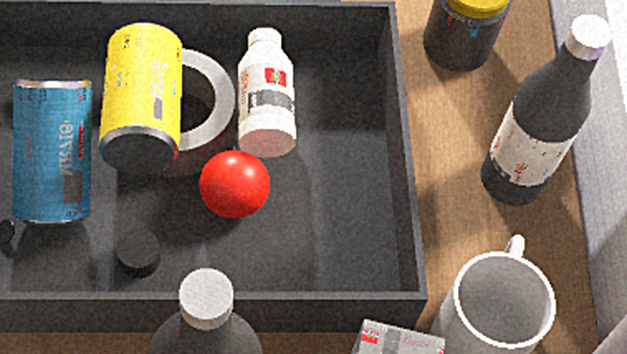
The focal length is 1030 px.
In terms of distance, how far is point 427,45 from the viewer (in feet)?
3.364

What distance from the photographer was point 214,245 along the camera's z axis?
3.003 feet

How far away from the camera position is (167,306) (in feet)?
2.706

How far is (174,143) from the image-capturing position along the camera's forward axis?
2.753 ft

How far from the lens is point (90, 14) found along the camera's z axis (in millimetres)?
958

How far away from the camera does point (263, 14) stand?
3.188ft

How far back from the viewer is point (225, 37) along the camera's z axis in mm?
1001

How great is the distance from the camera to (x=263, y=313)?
0.846 metres
